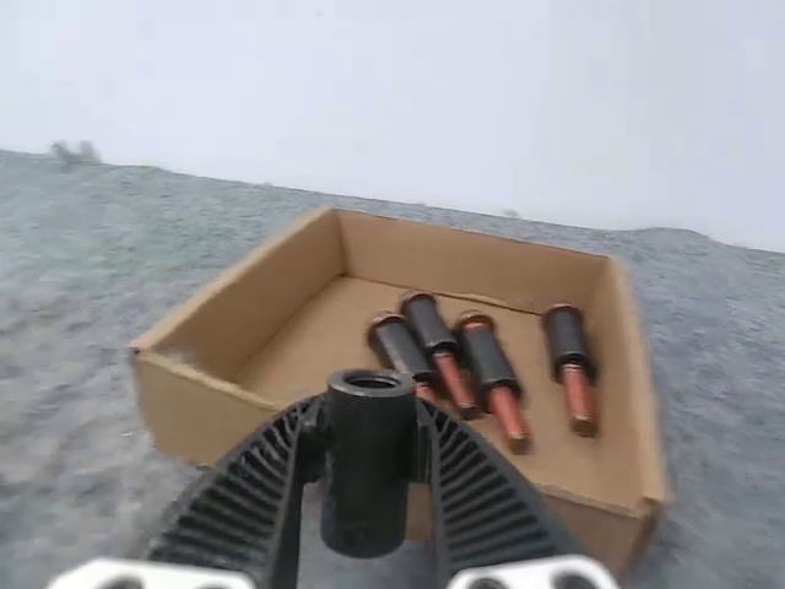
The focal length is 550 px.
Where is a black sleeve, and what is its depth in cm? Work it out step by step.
Location: (366, 460)
Edge pixels: (320, 463), (416, 463)
Size in the image = 416 - 320 = 96 px
Actual size ≈ 2.0 cm
Distance from the camera = focal length * actual size / size in the image = 550 * 2.0 / 96 = 11.5 cm
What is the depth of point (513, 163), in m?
0.406
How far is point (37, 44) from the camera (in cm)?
44.2
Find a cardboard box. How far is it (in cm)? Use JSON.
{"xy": [198, 406], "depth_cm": 16.8}
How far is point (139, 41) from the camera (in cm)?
42.2
